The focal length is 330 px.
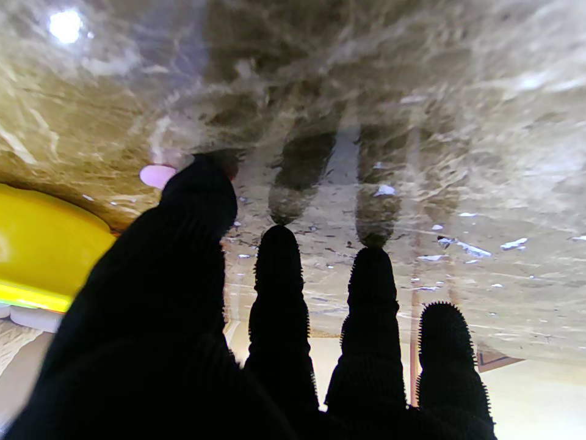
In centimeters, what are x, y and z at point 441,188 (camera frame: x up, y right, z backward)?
(0.9, 4.5, -10.6)

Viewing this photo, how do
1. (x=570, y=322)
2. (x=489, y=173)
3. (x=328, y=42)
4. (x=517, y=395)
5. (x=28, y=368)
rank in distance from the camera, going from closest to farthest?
(x=328, y=42)
(x=489, y=173)
(x=570, y=322)
(x=517, y=395)
(x=28, y=368)

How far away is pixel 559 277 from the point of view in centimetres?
16.1

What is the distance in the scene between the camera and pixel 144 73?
7.5 centimetres

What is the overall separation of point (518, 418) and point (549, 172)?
19.36 inches

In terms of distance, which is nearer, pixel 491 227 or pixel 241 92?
pixel 241 92

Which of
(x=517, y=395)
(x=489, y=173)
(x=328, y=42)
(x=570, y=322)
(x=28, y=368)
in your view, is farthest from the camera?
(x=28, y=368)

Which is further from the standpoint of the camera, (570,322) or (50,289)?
(570,322)

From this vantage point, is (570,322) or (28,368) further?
(28,368)

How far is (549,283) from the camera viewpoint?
0.172 meters

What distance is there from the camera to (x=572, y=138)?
7.9cm

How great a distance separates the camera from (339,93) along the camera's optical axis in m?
0.075

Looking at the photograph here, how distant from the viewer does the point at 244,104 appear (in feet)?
0.266

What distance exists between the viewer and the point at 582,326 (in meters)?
0.245

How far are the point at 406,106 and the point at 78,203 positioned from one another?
15.6 centimetres

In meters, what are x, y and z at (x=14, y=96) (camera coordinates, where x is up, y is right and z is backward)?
(0.035, -0.079, -0.088)

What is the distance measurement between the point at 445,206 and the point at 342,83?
6.3 centimetres

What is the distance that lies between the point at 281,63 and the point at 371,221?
8.0cm

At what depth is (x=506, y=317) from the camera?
252 millimetres

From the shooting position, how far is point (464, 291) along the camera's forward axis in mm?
205

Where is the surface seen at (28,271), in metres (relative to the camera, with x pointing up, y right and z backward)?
(-0.019, -0.098, -0.115)

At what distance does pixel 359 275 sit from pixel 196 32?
110 mm

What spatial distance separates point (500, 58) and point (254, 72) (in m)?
0.047
